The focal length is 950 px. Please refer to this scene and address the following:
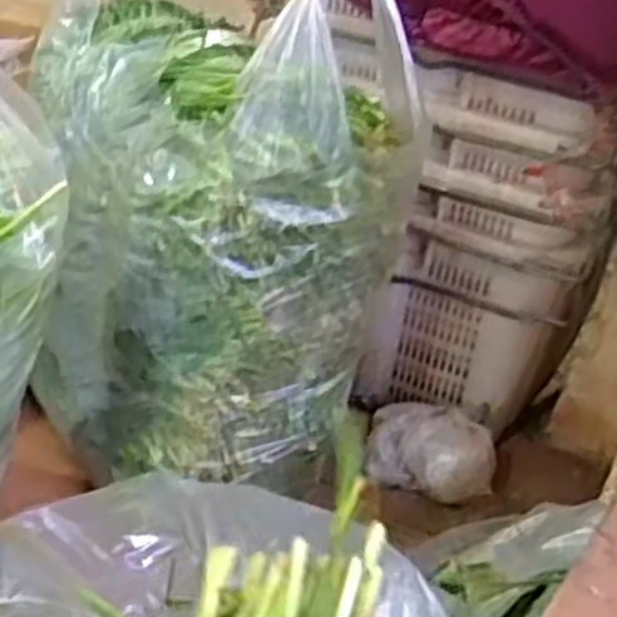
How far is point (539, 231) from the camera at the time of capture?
124.0cm

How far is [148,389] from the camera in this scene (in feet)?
3.60

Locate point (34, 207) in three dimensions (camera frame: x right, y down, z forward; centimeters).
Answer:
(-24.9, -9.2, 83.4)

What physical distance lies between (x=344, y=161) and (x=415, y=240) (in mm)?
397

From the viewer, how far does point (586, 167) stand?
119.1 cm

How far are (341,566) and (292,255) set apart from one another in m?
0.65

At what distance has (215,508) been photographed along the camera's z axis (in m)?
0.91

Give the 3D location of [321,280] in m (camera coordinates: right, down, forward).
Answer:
(0.012, -0.032, 1.049)

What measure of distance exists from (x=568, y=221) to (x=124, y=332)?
1.846ft

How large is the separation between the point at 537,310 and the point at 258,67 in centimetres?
57.4

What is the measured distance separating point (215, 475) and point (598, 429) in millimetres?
655

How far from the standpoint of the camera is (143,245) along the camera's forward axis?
1.01 m

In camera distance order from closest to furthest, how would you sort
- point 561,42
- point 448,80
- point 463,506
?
point 561,42
point 448,80
point 463,506

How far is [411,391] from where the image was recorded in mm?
1499

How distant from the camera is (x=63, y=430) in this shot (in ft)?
4.08

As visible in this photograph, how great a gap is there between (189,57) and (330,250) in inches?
11.02

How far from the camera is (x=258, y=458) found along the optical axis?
113.5 centimetres

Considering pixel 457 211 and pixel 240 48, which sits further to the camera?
pixel 457 211

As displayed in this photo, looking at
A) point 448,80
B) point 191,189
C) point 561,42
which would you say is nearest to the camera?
point 191,189

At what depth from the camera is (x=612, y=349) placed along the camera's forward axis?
4.675 ft

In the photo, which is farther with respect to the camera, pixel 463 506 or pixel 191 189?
pixel 463 506

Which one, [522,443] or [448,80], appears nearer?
[448,80]

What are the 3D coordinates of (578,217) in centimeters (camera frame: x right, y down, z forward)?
(32.8, -11.3, 120.4)
